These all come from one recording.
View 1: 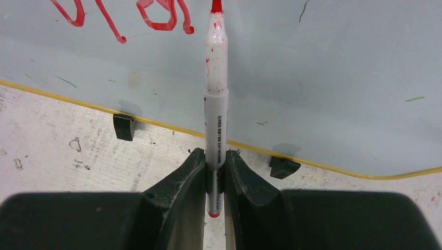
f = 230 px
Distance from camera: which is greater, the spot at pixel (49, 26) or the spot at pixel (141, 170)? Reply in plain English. When the spot at pixel (49, 26) and the spot at pixel (141, 170) are compared by camera distance, the farther is the spot at pixel (141, 170).
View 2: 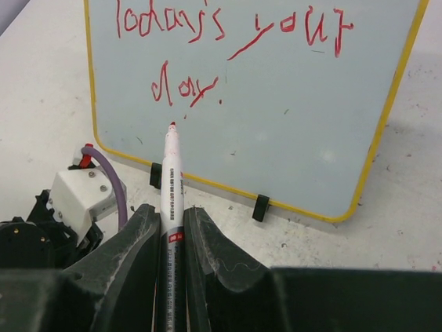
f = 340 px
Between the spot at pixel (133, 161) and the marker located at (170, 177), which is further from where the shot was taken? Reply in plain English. Of the two, the marker located at (170, 177) and the spot at pixel (133, 161), the farther is the spot at pixel (133, 161).
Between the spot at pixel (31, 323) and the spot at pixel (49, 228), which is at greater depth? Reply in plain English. Of the spot at pixel (31, 323) and the spot at pixel (49, 228), the one sitting further away is the spot at pixel (49, 228).
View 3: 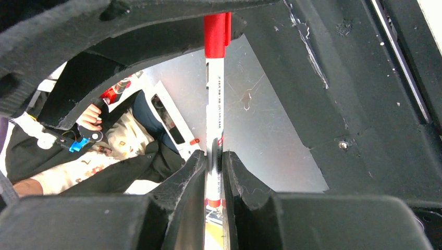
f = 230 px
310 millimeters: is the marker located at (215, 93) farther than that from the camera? no
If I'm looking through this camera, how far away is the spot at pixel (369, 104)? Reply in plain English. The spot at pixel (369, 104) lies at roughly 224 millimeters from the camera.
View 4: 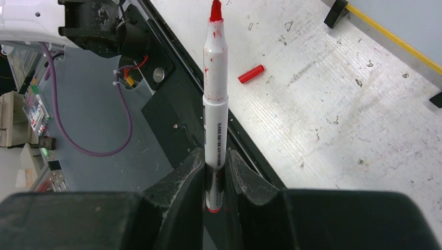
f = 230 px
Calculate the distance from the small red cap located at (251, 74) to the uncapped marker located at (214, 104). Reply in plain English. The direct distance between the small red cap located at (251, 74) and the uncapped marker located at (214, 104) works out to 265 millimeters.
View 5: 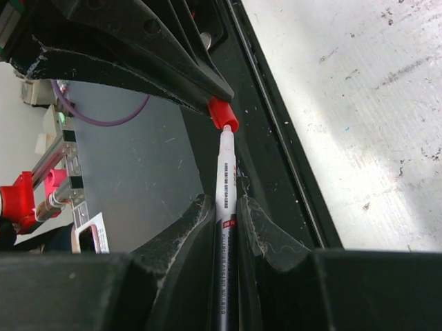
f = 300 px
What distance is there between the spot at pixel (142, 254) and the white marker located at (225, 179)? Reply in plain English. The spot at pixel (142, 254) and the white marker located at (225, 179) are 78 millimeters apart.
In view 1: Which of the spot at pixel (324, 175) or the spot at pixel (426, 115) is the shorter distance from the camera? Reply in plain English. Depth-wise, of the spot at pixel (324, 175) and the spot at pixel (426, 115), the nearer is the spot at pixel (426, 115).
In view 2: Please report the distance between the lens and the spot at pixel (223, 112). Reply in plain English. The spot at pixel (223, 112) sits 381 millimeters from the camera.
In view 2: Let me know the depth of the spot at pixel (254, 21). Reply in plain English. The spot at pixel (254, 21) is at a depth of 332 millimeters.
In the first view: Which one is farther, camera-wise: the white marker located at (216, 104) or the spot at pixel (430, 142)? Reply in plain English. Seen from the camera, of the white marker located at (216, 104) and the spot at pixel (430, 142) the further one is the spot at pixel (430, 142).
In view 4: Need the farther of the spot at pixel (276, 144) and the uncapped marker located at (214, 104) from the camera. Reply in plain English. Depth comparison of the spot at pixel (276, 144) and the uncapped marker located at (214, 104): the farther is the spot at pixel (276, 144).
